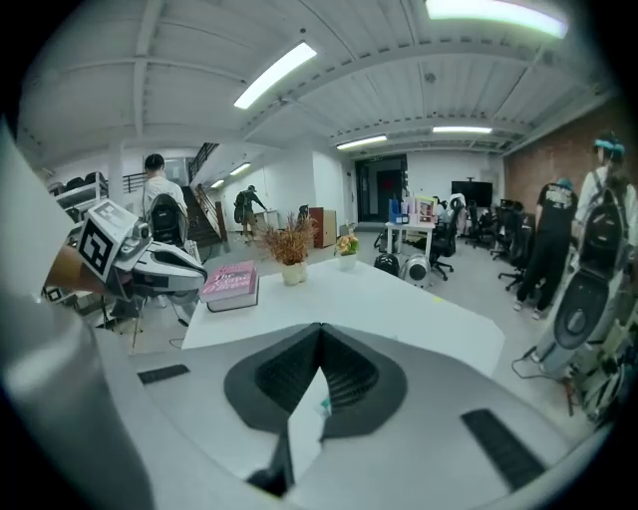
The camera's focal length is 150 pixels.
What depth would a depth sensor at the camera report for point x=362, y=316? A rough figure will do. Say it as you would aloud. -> thirty-six centimetres
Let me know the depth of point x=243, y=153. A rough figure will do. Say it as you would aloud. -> three hundred sixty-three centimetres
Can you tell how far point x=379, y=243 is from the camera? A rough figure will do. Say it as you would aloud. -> three hundred forty-five centimetres
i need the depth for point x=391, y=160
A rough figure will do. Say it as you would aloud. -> four hundred centimetres
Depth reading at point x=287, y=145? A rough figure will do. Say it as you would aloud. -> three hundred thirty-two centimetres
